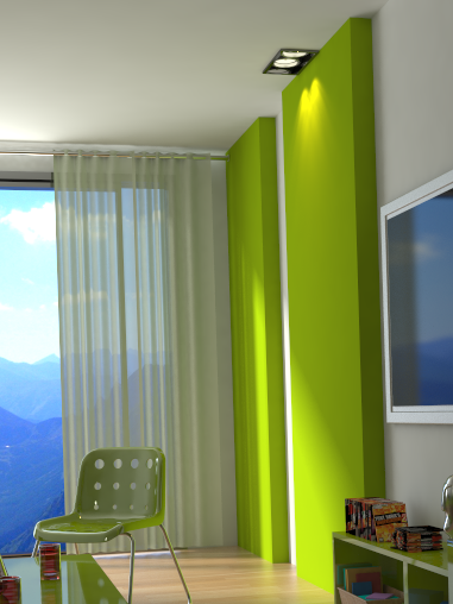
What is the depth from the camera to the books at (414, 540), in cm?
394.1
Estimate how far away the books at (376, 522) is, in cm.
433.7
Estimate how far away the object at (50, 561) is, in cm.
371.1
